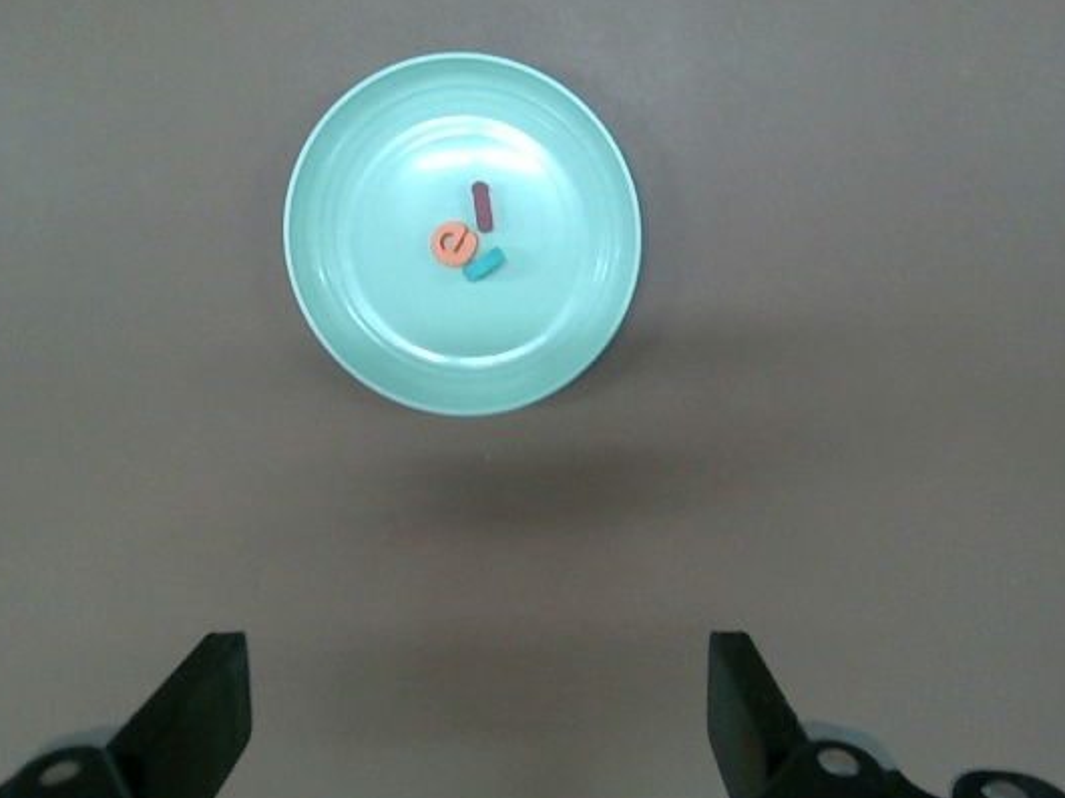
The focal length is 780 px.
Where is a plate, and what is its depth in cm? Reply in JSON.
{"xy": [388, 169], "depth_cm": 44.0}
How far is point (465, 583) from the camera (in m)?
0.495
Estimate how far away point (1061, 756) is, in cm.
50.5
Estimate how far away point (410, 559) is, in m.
0.493
